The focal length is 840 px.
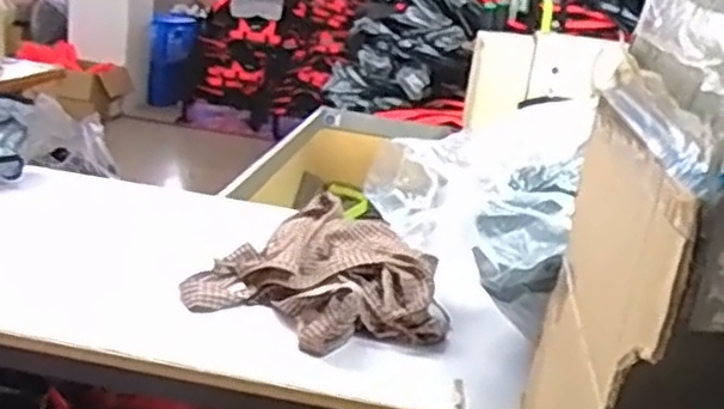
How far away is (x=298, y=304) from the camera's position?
1.022 metres

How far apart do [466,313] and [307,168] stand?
1.239 metres

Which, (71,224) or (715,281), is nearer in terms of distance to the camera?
(715,281)

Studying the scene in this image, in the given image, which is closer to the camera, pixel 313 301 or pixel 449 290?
pixel 313 301

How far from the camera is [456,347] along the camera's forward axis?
1052 mm

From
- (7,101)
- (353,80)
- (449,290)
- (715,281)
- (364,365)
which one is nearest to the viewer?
(715,281)

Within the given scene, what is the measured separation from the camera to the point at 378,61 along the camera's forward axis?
2506 millimetres

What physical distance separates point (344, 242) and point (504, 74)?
2.847 feet

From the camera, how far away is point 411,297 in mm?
1074

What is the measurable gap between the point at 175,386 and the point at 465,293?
16.46 inches

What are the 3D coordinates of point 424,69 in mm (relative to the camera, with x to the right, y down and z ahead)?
(185, -396, 2470)

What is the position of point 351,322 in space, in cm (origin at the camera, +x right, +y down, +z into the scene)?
(-1.2, 14.3, 101.6)

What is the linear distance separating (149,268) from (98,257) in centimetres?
8.9

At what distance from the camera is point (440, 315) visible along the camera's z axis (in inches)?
42.61

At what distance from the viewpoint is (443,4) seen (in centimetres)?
250.5

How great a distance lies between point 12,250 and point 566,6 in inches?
70.37

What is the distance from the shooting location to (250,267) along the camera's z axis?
3.587ft

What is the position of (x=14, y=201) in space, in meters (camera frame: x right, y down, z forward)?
(-0.555, -0.005, 1.325)

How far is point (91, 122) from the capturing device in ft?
8.882

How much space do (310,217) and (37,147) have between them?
1764 millimetres

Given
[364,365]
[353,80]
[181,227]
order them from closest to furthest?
1. [364,365]
2. [181,227]
3. [353,80]

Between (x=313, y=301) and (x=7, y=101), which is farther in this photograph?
(x=7, y=101)

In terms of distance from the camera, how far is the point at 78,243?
1374 mm
